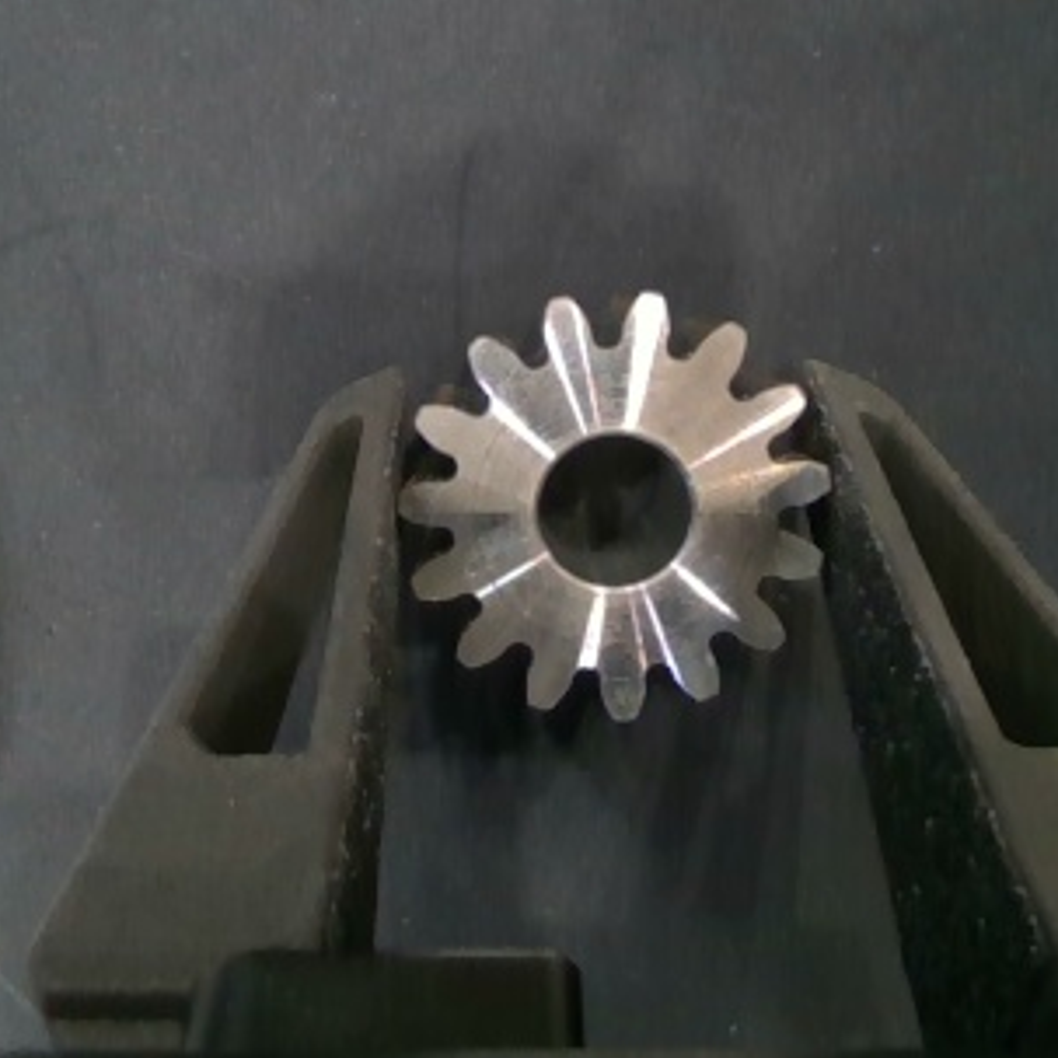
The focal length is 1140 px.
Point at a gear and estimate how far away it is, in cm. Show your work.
Location: (661, 532)
Opposite edges: (588, 669), (648, 293)
Span in the image = sqrt((648 - 588)^2 + (669 - 293)^2) = 381 px
True span ≈ 3.9 cm
Distance from the camera = focal length * true span / span in the image = 1140 * 3.9 / 381 = 11.7 cm
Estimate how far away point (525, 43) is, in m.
0.128
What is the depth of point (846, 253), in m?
0.131
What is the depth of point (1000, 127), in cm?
12.9
